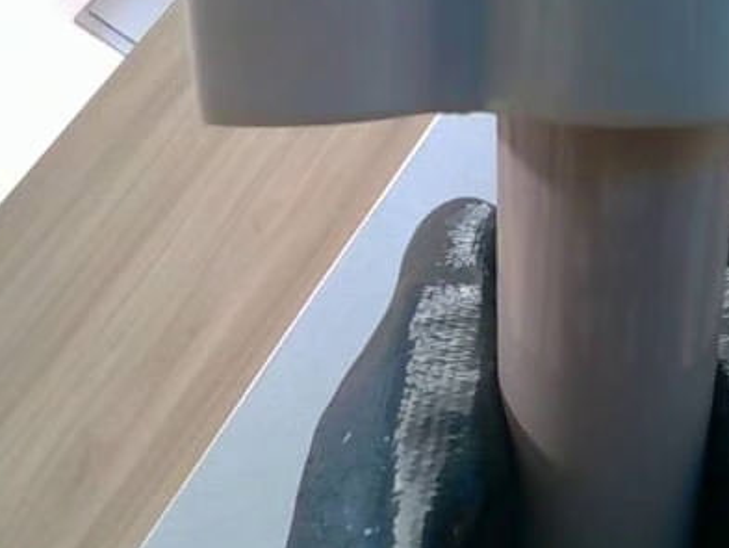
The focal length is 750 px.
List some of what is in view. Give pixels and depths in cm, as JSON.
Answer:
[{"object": "pale pole", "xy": [603, 339], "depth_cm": 5.5}]

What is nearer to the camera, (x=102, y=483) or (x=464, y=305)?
(x=464, y=305)

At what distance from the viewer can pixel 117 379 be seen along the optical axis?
1.060m

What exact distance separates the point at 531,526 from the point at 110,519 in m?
1.059

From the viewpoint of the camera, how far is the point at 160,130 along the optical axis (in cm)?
113.2

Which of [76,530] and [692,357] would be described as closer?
[692,357]

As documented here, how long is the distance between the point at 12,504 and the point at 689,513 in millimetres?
1105

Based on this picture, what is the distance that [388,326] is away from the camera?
0.068 metres

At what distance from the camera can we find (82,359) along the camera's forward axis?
1.067m

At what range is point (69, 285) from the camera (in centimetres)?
108.3

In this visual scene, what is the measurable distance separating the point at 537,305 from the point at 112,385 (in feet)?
3.509

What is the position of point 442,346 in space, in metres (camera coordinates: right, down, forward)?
(0.007, 0.006, 0.065)

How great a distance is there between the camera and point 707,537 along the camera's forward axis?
0.060 m

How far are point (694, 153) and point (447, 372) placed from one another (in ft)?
0.086

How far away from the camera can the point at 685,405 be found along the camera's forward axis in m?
0.058

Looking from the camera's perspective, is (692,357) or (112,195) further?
(112,195)

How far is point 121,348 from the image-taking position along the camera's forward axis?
1070 millimetres

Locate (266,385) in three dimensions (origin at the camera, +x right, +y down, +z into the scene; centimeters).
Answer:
(-8.9, 10.2, 71.6)
